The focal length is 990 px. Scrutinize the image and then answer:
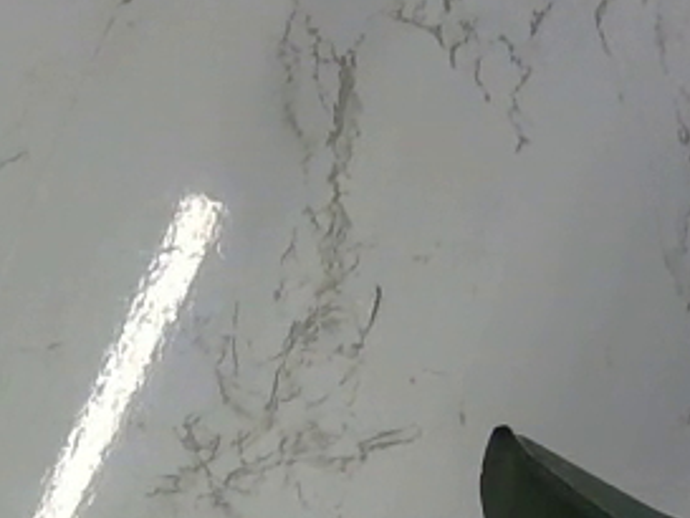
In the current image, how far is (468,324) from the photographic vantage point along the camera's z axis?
0.935 ft

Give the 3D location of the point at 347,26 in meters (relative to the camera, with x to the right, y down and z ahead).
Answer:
(0.000, -0.067, 0.293)

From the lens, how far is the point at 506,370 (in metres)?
0.283

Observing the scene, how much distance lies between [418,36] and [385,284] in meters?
0.071

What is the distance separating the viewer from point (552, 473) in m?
0.128

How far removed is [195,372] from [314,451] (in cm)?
4.4

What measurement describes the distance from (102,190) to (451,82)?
0.364ft

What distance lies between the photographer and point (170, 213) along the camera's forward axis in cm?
30.3

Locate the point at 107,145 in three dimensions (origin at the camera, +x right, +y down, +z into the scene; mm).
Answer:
(-75, -36, 307)

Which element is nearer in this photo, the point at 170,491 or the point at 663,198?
the point at 663,198

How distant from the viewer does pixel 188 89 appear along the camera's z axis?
0.991 feet

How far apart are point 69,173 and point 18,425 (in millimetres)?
84

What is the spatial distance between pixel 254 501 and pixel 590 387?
10.3cm

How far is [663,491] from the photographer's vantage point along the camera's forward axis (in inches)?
10.82

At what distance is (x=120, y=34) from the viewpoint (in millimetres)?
306

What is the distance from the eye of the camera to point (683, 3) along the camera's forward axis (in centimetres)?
27.6

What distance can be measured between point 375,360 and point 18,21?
0.157 metres

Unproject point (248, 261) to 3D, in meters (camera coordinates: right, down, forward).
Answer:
(-0.029, 0.001, 0.298)

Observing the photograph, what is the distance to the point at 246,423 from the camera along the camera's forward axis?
0.297 m

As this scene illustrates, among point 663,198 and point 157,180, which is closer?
point 663,198

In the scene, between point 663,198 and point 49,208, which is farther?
point 49,208
